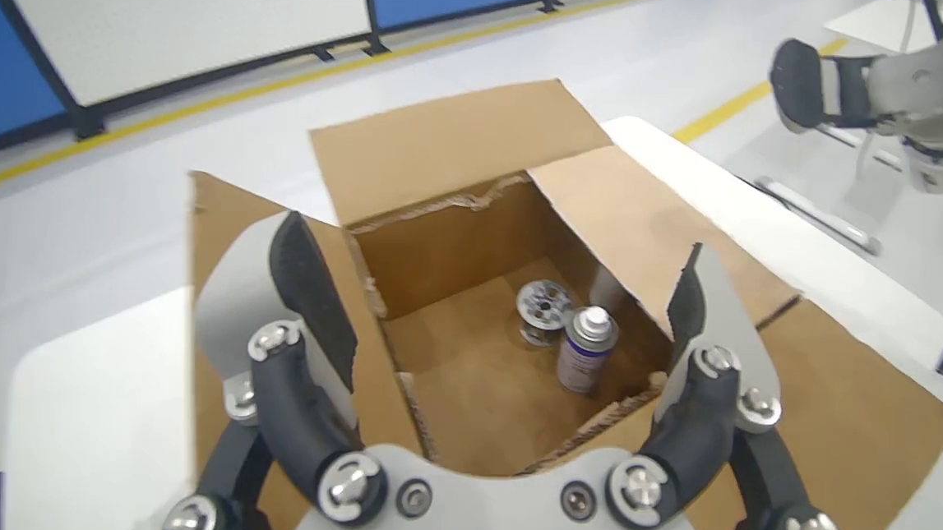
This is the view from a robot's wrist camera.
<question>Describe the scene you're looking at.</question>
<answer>An open cardboard box sits on a white table below your gripper, with a silvery spool and a can inside it. Beyond the table there is a pale floor with painted lines and a row of blue and white panels. Part of another gripper is visible at the upper right.</answer>
<question>I'd like to know the distance between the thing seen at (x=585, y=349) and the round silvery spool seen at (x=542, y=309). Give it in centimeters. Return JSON.</question>
<answer>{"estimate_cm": 7.9}</answer>
<question>How much is the width of the thing seen at (x=585, y=349) in centimeters? Return JSON.</question>
<answer>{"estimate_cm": 4.3}</answer>
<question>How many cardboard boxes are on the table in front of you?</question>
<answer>There is one cardboard box on the table.</answer>
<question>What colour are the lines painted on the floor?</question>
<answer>Yellow.</answer>
